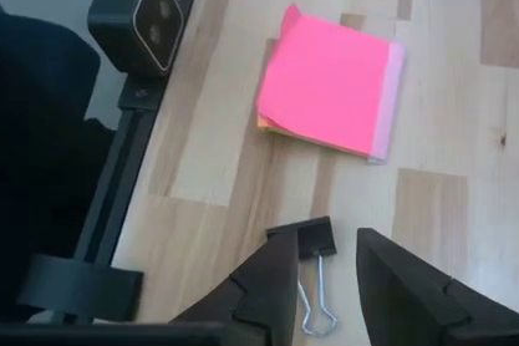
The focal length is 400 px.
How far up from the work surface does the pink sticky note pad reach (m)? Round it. 0.02m.
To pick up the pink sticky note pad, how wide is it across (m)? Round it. 0.07m.
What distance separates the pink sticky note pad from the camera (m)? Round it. 0.23m.
